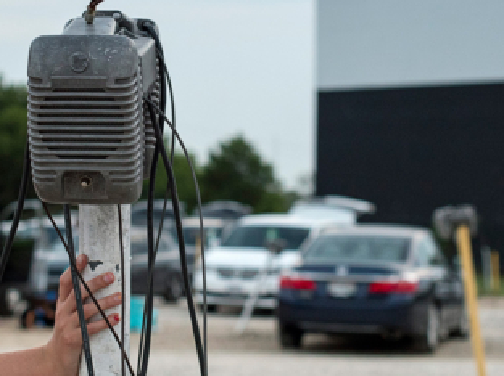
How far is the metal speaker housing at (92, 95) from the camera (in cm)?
187.4
